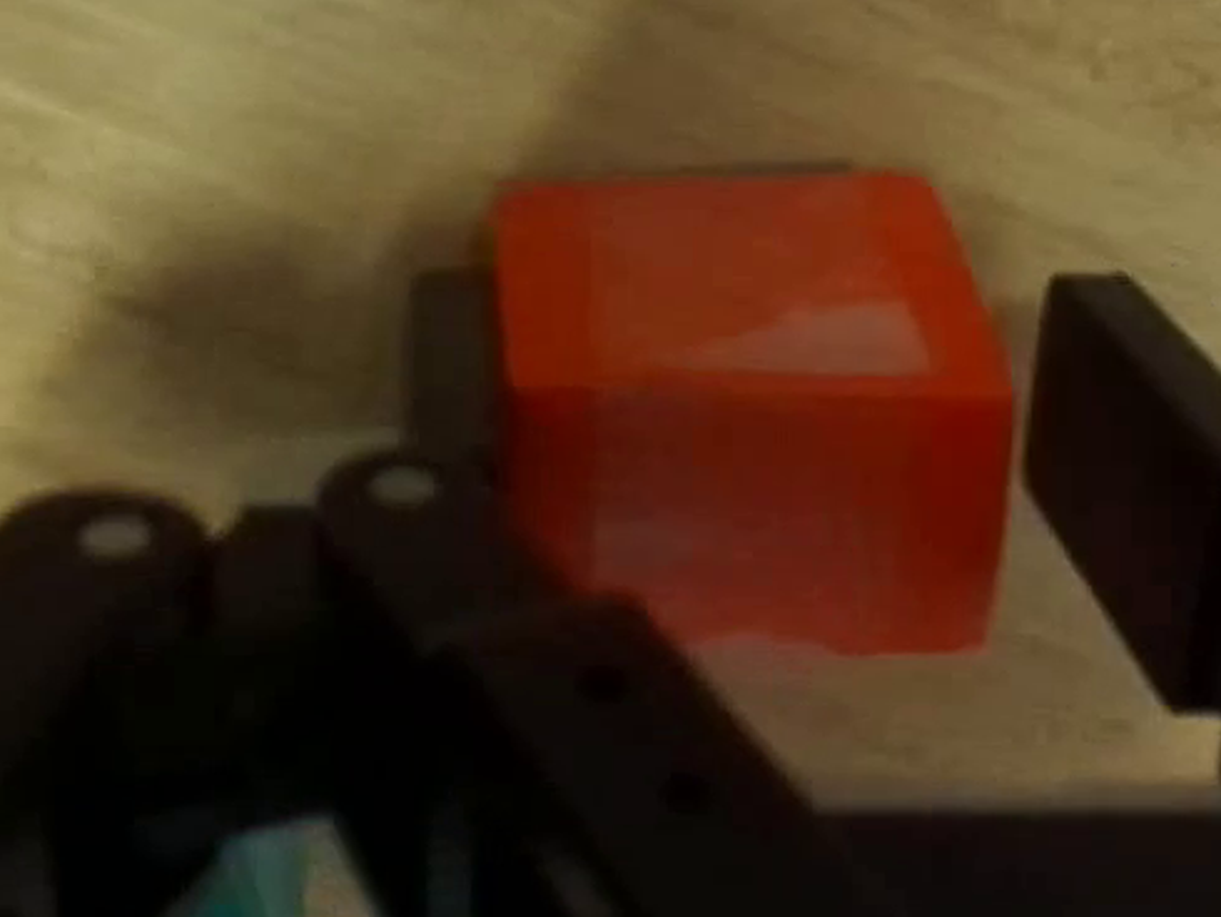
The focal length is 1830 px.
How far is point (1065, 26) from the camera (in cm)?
16.5
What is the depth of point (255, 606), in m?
0.118
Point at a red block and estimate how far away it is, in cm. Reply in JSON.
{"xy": [746, 330], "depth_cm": 14.7}
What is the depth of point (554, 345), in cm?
14.6
